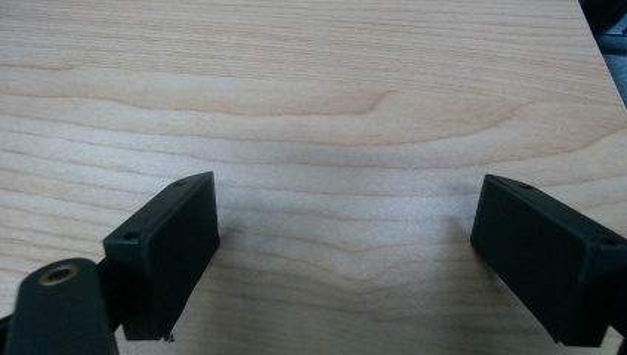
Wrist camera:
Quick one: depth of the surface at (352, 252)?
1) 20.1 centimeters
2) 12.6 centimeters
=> 2
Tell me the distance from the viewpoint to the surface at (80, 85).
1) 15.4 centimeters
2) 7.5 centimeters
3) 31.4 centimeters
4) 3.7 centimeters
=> 1
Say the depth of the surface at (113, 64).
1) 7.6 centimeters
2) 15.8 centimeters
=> 2
